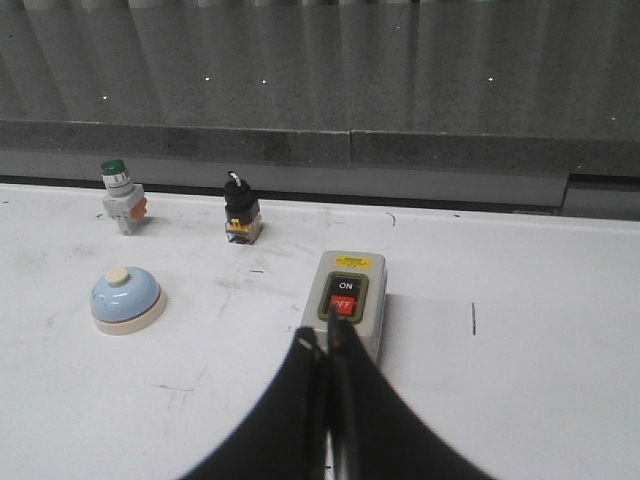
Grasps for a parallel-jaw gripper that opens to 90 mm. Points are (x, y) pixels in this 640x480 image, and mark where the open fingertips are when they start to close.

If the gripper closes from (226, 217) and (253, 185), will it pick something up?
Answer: Yes

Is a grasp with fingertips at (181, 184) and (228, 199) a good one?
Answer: No

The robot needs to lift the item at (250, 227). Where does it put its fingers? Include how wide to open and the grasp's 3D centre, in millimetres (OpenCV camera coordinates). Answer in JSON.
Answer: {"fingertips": [[218, 194], [261, 205]], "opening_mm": 53, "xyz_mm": [-80, -30, 508]}

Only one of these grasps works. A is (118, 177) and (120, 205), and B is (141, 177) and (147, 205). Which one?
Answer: A

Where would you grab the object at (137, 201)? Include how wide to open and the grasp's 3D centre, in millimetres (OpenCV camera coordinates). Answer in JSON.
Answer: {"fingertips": [[87, 204], [155, 179]], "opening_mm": 76, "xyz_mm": [-209, -40, 533]}

